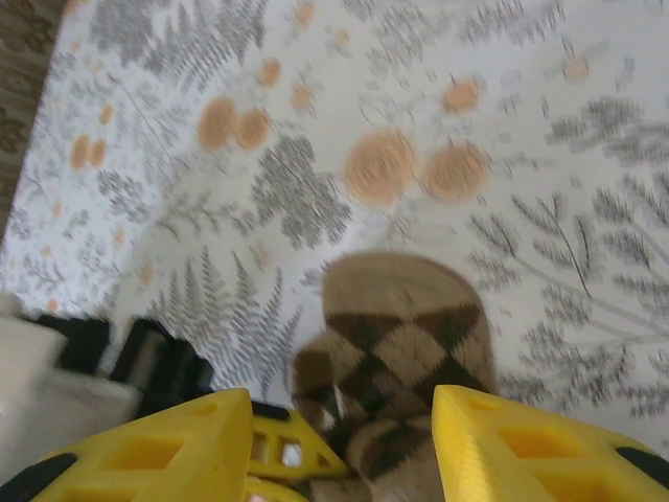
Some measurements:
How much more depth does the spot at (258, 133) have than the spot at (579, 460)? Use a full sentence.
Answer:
The depth of the spot at (258, 133) minus the depth of the spot at (579, 460) comes out to 21.3 cm.
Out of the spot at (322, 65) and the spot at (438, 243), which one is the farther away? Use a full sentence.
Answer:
Seen from the camera, of the spot at (322, 65) and the spot at (438, 243) the further one is the spot at (322, 65).
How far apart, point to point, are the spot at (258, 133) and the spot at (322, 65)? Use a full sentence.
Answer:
In the real scene, the spot at (258, 133) and the spot at (322, 65) are separated by 6.1 cm, point to point.
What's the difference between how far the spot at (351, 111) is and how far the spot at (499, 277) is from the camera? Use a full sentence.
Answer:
Taking the spot at (499, 277) as the reference, the spot at (351, 111) is farther away by 5.6 cm.
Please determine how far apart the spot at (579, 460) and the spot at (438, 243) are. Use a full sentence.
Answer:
The spot at (579, 460) and the spot at (438, 243) are 13.9 cm apart.
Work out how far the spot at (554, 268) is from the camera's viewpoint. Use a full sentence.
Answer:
The image puts the spot at (554, 268) at a depth of 16.5 cm.
